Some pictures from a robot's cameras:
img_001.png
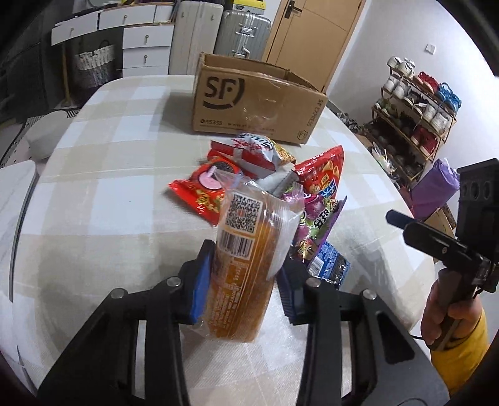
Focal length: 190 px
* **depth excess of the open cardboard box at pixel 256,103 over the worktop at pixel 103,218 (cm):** 12
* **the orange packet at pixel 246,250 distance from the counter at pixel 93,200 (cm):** 22
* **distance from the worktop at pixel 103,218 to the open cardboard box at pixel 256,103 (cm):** 29
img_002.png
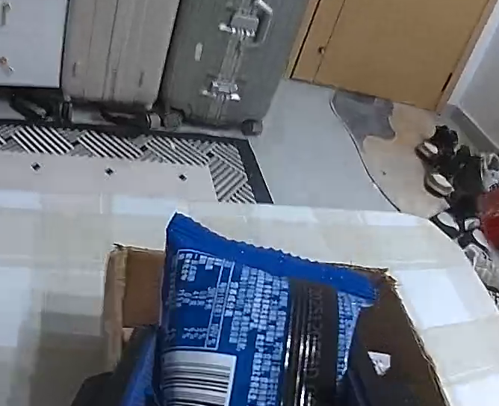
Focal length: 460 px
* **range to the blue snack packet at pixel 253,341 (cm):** 11
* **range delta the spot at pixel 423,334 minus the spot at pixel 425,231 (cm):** -18
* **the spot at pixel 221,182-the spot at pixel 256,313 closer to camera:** spot at pixel 256,313
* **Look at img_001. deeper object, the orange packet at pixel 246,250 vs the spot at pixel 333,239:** spot at pixel 333,239
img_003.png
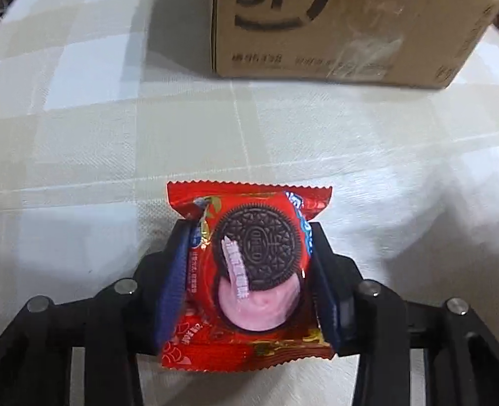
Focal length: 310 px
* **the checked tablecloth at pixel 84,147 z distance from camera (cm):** 19
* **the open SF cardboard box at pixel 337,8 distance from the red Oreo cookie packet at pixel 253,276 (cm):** 17
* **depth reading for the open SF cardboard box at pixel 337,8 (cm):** 16
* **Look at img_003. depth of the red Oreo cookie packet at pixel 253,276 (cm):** 10
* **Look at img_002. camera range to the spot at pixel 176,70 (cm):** 164
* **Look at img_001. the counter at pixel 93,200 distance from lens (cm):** 19
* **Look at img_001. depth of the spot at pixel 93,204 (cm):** 19
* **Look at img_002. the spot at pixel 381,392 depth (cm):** 9
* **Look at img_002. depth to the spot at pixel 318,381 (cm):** 11
